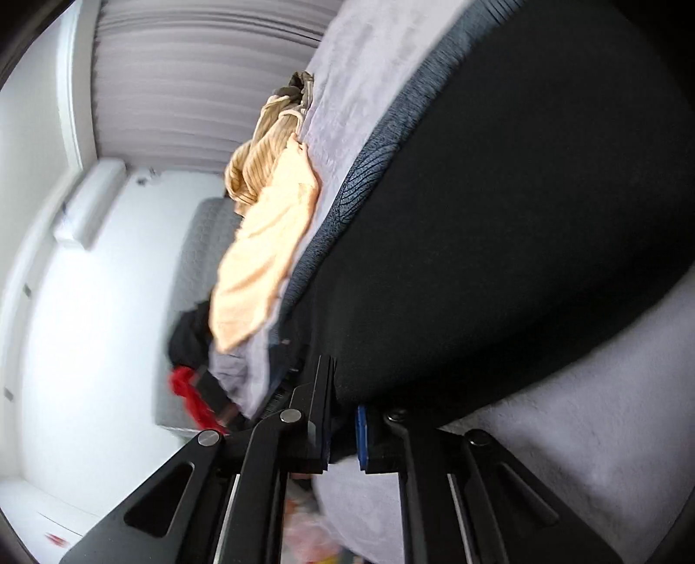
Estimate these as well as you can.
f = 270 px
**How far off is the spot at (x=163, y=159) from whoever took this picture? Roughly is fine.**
1799 millimeters

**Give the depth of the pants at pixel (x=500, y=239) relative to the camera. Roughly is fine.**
71 millimeters

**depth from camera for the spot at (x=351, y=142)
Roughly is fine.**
249 millimeters

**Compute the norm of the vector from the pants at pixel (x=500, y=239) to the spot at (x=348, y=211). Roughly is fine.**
131 millimeters

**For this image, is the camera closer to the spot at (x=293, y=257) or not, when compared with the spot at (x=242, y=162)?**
Yes

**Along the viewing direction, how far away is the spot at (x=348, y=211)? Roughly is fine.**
186 millimeters

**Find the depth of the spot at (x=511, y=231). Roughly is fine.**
68 millimeters

